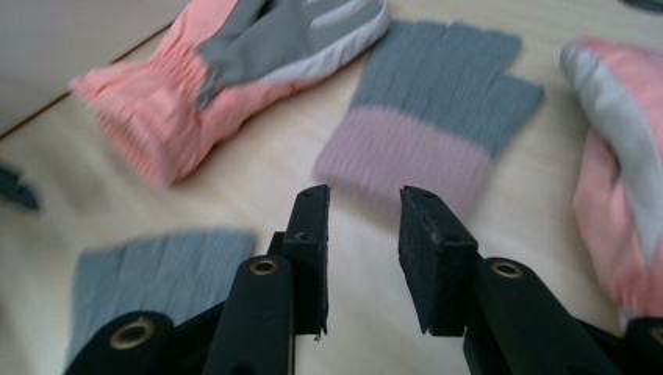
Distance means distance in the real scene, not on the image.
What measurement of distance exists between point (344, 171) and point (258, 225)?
56 millimetres

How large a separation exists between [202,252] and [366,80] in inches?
5.77

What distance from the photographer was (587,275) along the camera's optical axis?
0.148 m

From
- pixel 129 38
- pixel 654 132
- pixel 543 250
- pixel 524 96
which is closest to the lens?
pixel 654 132

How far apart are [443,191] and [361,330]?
3.21 inches

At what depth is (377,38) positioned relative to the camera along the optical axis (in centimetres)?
23.1

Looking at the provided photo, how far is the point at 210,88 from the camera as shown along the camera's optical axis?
19.2cm

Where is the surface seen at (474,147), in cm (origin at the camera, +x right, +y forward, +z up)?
(8.0, 19.0, 2.2)

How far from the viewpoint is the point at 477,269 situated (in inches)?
2.77

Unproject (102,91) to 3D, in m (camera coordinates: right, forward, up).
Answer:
(-0.124, 0.183, 0.052)

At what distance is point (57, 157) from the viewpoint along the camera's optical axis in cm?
23.8

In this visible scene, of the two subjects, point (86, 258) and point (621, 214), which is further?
point (86, 258)

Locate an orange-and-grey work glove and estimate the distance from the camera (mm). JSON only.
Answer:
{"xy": [225, 71], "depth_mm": 197}

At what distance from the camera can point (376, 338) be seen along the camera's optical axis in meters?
0.149

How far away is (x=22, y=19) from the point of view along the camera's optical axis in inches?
9.26

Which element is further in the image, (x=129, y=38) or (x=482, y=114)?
(x=129, y=38)

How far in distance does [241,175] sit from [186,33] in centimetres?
9.9

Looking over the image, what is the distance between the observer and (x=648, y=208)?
0.386 ft
